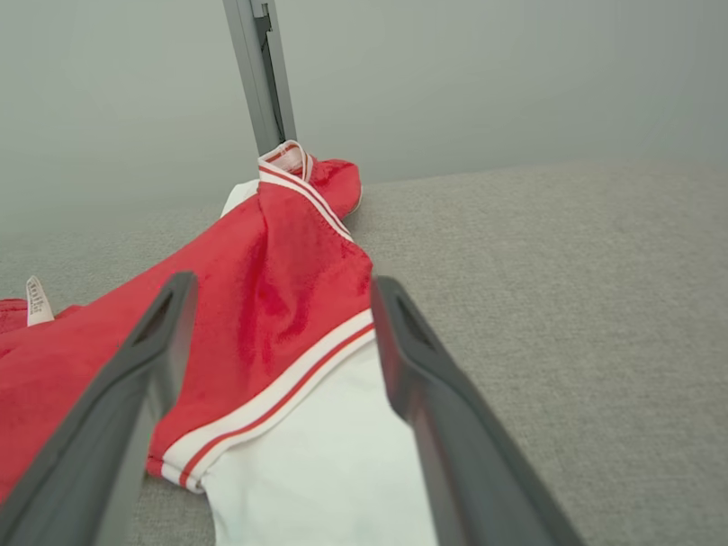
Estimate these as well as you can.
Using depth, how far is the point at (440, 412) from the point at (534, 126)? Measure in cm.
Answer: 68.3 cm
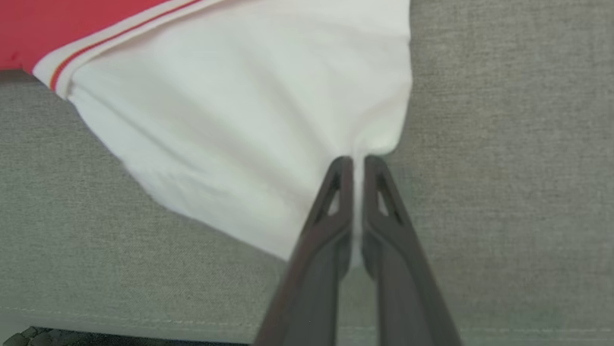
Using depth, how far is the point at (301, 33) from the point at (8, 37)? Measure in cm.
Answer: 14.9 cm
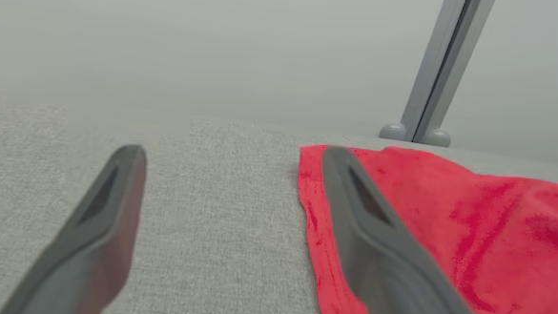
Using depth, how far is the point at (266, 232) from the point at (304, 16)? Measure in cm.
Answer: 44.1 cm
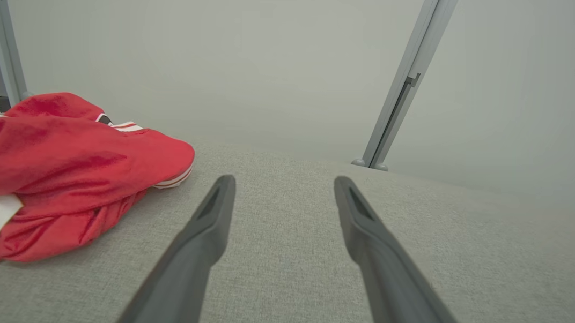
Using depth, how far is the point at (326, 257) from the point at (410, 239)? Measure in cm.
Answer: 11.4 cm
